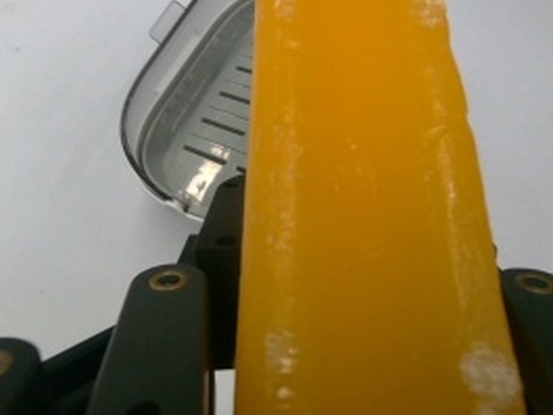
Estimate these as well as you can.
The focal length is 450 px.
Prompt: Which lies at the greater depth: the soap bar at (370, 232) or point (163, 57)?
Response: Point (163, 57).

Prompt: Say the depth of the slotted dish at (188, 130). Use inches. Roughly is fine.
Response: 9 in.

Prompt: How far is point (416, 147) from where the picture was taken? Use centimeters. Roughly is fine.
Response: 8 cm.

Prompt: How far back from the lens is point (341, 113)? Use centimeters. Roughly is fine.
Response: 8 cm.

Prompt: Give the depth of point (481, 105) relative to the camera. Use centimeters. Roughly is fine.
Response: 25 cm.

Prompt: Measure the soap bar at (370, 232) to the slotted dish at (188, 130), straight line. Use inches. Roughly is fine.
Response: 6 in.

